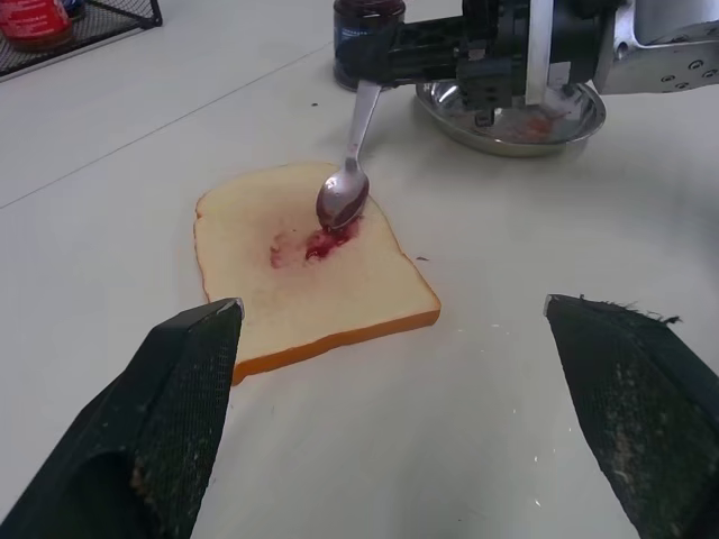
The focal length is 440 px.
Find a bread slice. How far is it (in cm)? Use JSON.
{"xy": [318, 292], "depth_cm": 20.9}
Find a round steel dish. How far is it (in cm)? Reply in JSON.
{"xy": [570, 115], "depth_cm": 33.2}
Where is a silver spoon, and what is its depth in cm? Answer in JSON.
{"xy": [345, 190], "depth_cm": 24.2}
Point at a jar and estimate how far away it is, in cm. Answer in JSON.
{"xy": [357, 17], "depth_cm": 32.5}
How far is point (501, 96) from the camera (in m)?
0.236
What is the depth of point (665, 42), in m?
0.206
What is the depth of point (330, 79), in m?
0.384
